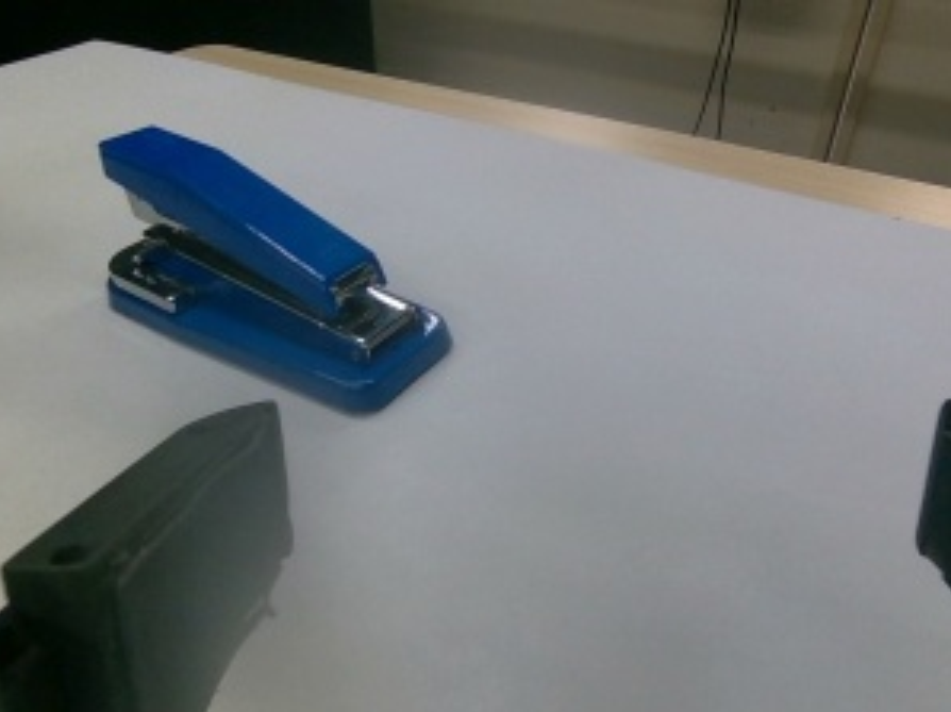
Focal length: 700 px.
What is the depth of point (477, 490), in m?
0.193
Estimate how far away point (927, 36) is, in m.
1.179
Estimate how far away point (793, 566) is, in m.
0.174
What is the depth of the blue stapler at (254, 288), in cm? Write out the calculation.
True size ≈ 5.6 cm
Edge pixels: (223, 356), (295, 203)
Size in the image = sqrt((295 - 223)^2 + (356 - 203)^2) = 169 px
Depth = focal length * true size / size in the image = 700 * 5.6 / 169 = 23.2 cm
